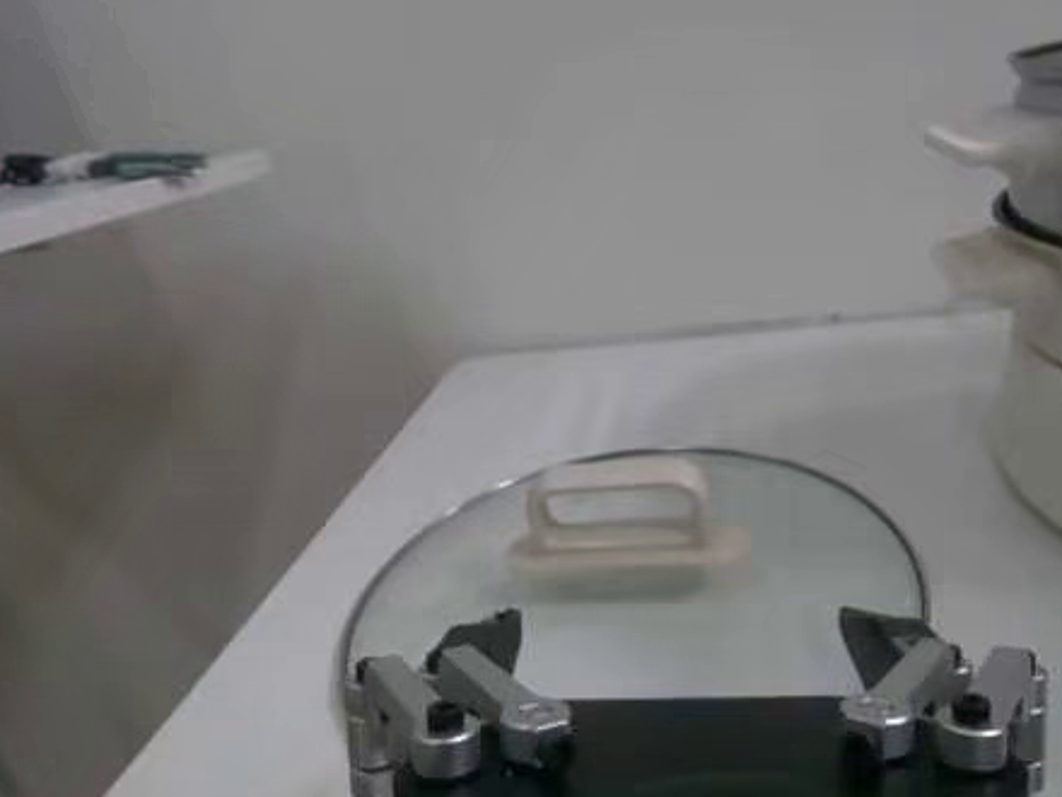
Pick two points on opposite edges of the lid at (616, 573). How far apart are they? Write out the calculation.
True span ≈ 28.9 cm
Opposite edges: (380, 573), (920, 573)
Span in the image = 920 − 380 = 540 px
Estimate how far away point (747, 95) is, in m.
0.647
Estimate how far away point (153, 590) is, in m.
0.955
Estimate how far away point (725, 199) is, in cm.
68.7
